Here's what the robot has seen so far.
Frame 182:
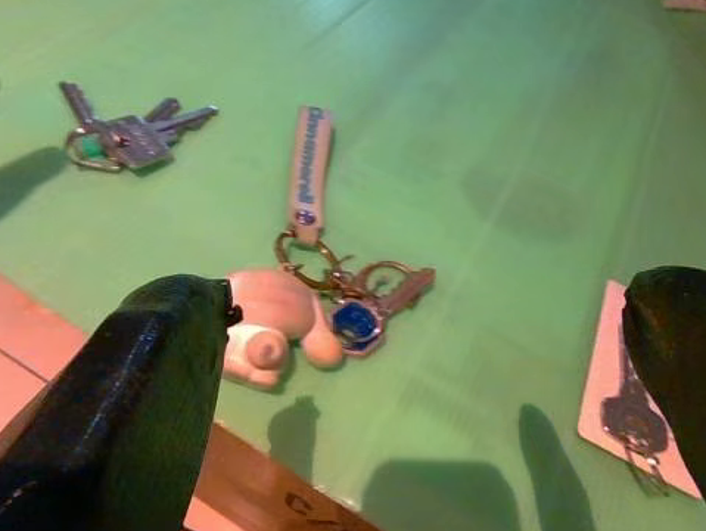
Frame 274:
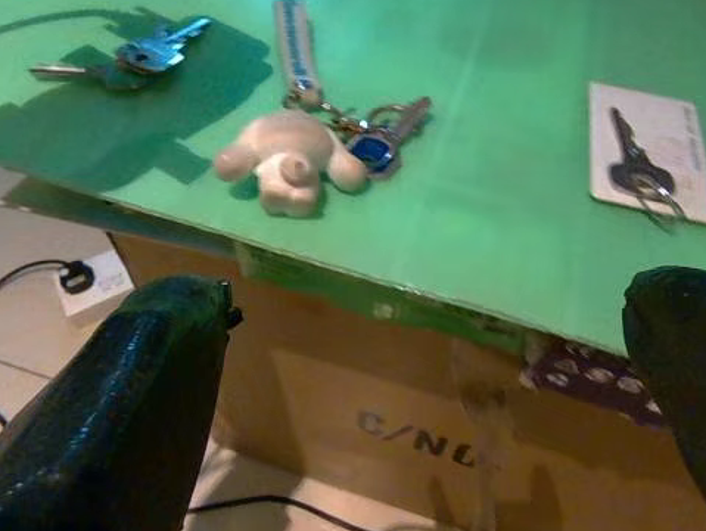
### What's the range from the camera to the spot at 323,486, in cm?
71.0 cm

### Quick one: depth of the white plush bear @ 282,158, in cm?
21.2 cm

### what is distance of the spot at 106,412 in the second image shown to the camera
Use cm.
6.4 cm

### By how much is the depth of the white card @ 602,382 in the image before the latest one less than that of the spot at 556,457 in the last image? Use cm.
20.1 cm

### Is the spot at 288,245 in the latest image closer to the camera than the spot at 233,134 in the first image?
Yes

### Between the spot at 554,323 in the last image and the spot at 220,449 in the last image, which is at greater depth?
The spot at 220,449 in the last image

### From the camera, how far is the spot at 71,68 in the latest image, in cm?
26.8 cm

